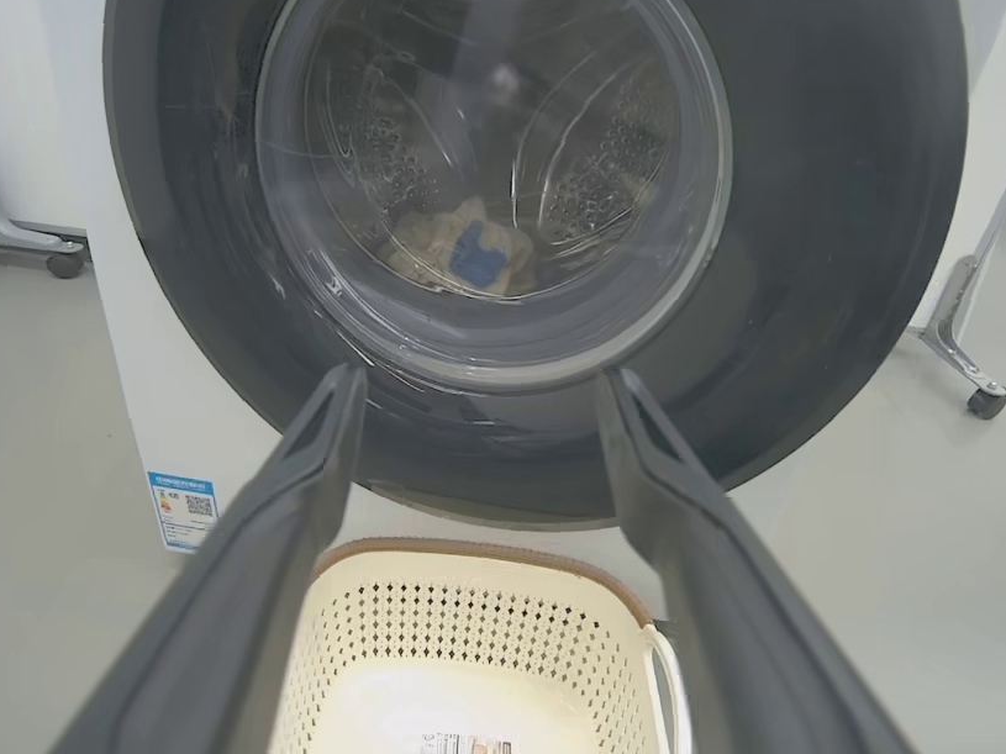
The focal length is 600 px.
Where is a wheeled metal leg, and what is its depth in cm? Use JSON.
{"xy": [989, 400], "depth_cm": 102.6}
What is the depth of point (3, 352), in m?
0.983
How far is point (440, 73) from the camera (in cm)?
42.5
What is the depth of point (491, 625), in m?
0.555
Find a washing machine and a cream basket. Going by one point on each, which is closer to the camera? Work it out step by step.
Washing machine: pixel (643, 64), depth ~ 38.5 cm
Cream basket: pixel (478, 647), depth ~ 56.1 cm
Depths: 38.5 < 56.1
Closer: washing machine
